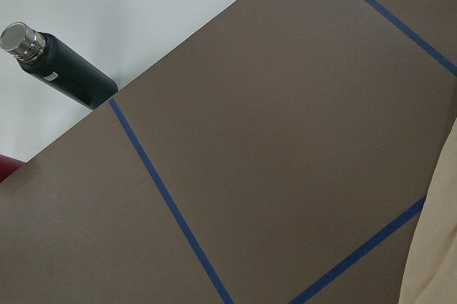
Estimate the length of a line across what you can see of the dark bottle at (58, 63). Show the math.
True size ≈ 6.6 cm
Edges: (45, 83), (69, 48)
Size in the image = √((69 - 45)² + (83 - 48)²) = 42 px
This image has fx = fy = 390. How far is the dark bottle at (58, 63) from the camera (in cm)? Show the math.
Distance = focal length · true size / size in the image = 390 · 6.6 / 42 = 61.3 cm
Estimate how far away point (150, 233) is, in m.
0.534
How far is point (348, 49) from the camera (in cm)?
55.4
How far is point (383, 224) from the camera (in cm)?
46.1
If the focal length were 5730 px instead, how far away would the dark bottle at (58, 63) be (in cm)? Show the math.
Distance = focal length · true size / size in the image = 5730 · 6.6 / 42 = 900.4 cm
